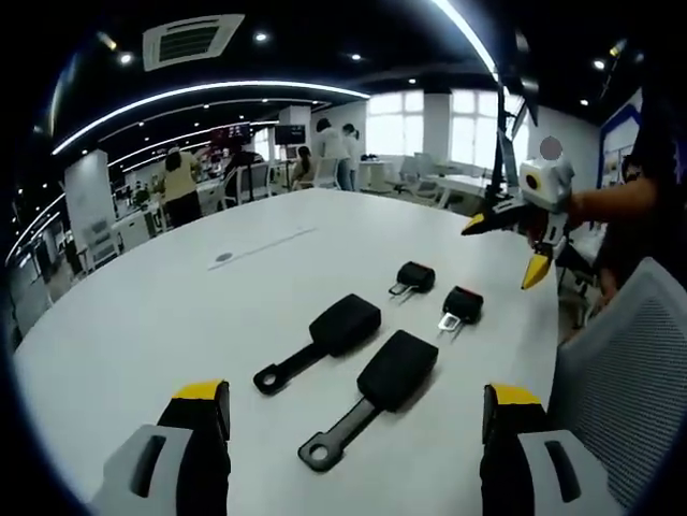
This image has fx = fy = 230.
(1) I'm wondering how far pixel (207,235) is from pixel (278,411). [meters] Tell me briefly.
Solution: Best guess: 0.59 m.
(2) Depth-wise, how much farther is pixel (173,176) than pixel (278,411) (meters)? Answer in a sentence.
Solution: It's 1.26 m deeper.
(3) Let me know the depth of pixel (385,104). [meters] Answer in a sentence.
Solution: Pixel (385,104) sits about 4.02 m away.
(4) Along the viewing direction, how far away is pixel (303,118) (meters)? Answer in a sentence.
Solution: It's about 5.01 m away.
(5) I want to know how far pixel (210,124) is from the camera. [meters] Tell me briefly.
Solution: Depth: 4.41 m.
(6) Next, the distance between pixel (526,240) and pixel (173,176). [meters] Tell me briefly.
Solution: Roughly 2.48 m in a straight line.
